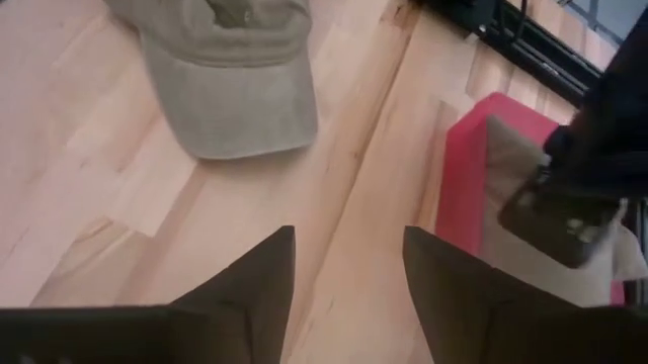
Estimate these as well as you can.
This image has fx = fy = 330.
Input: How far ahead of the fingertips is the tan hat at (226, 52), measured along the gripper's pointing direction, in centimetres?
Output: 19.2 cm
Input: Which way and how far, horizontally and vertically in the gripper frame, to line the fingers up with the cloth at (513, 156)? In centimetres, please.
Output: 15.6 cm to the right; 2.3 cm down
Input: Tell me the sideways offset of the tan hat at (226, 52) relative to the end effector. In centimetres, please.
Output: 9.1 cm to the left
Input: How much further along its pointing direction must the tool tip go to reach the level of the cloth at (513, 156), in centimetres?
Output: 18.2 cm
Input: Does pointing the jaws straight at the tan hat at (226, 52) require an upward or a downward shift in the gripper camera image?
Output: up
